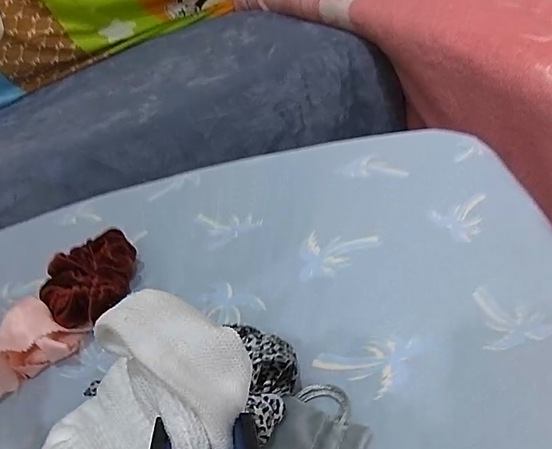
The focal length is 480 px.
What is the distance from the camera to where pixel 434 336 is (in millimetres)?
249

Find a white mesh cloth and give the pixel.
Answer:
[183, 368]

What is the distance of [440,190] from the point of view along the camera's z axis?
0.344m

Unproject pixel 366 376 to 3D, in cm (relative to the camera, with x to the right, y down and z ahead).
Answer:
(4.8, 7.6, 23.8)

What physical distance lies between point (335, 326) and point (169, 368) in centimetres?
16.2

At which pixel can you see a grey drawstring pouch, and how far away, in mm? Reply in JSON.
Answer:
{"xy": [327, 438], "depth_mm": 210}

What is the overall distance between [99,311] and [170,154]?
0.325m

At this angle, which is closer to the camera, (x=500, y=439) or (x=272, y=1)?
(x=500, y=439)

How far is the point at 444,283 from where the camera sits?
0.906 ft

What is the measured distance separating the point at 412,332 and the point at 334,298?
52mm

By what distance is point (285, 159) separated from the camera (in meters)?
0.413

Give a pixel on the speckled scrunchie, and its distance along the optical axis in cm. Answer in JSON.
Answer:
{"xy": [269, 368], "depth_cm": 22.2}

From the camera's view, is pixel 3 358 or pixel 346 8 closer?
pixel 3 358

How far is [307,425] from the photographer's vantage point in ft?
0.709

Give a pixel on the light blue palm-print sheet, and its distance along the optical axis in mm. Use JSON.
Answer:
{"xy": [437, 301], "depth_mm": 266}

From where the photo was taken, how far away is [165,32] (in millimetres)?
895

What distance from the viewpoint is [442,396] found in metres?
0.220

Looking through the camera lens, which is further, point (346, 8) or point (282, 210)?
point (346, 8)

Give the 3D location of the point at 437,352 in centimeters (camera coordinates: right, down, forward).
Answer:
(8.7, 6.4, 24.0)

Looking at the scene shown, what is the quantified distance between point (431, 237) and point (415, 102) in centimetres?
36.5

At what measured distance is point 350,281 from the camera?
29.1 cm
